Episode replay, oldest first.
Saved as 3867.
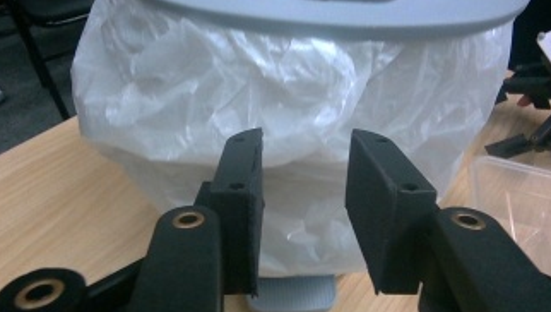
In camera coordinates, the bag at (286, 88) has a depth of 12.4 cm.
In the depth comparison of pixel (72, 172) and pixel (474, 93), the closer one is pixel (474, 93).
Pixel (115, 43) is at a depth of 15.2 cm.
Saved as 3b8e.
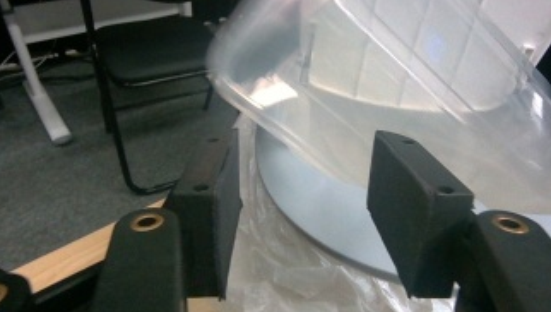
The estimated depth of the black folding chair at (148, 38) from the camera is 118.1 cm.
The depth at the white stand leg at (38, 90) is 151.5 cm.
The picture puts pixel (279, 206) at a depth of 16.0 cm.
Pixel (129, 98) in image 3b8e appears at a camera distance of 158.1 cm.
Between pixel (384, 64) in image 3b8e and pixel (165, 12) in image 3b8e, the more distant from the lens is pixel (165, 12) in image 3b8e.
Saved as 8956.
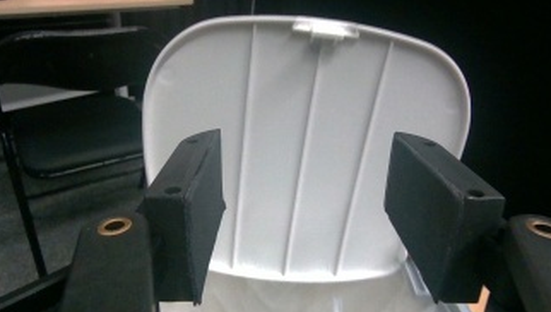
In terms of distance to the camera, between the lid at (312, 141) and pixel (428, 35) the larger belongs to pixel (428, 35).
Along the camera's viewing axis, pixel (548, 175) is 105.7 cm out.
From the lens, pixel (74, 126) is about 109.6 cm away.
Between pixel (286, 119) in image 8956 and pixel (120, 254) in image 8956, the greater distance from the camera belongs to pixel (286, 119) in image 8956.
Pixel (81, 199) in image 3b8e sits 120.2 cm from the camera.
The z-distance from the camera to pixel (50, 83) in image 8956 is 83.1 cm.
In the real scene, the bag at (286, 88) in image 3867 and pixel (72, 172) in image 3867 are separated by 32.8 cm, point to point.
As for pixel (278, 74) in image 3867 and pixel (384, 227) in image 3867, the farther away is pixel (278, 74) in image 3867.
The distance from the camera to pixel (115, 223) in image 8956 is 7.2 cm.
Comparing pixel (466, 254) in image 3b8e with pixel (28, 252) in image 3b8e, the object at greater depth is pixel (28, 252) in image 3b8e.
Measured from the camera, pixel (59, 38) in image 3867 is 146.2 cm away.
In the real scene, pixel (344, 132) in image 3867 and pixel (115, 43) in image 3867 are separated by 10.1 cm, point to point.
